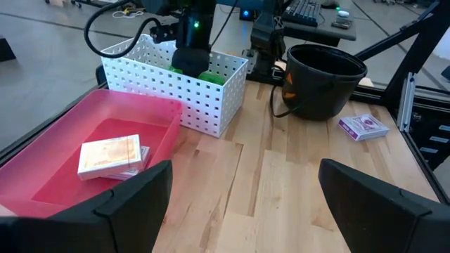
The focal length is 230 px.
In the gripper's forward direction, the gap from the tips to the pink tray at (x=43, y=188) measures 19.9 cm.
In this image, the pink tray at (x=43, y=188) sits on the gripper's left.
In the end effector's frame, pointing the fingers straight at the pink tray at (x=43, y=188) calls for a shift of 29.6 cm to the left and 15.2 cm down.
